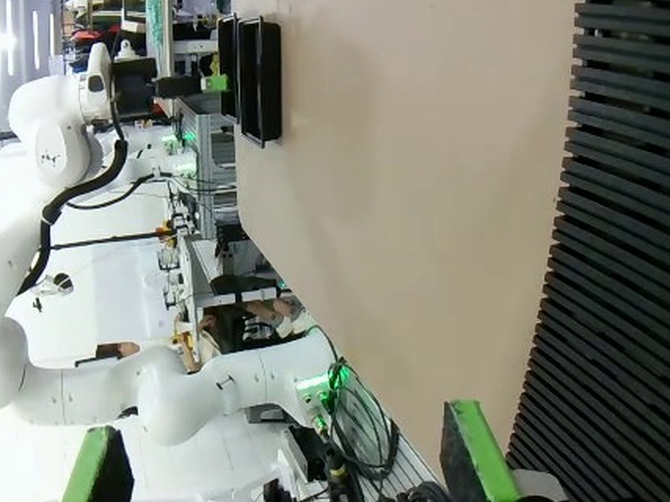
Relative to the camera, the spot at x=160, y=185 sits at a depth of 309.1 cm.
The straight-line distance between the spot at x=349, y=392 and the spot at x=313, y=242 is 41.2 cm.
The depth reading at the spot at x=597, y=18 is 23.4 cm.
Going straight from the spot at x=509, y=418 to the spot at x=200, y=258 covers 286.4 cm.
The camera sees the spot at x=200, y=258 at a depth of 309.7 cm.
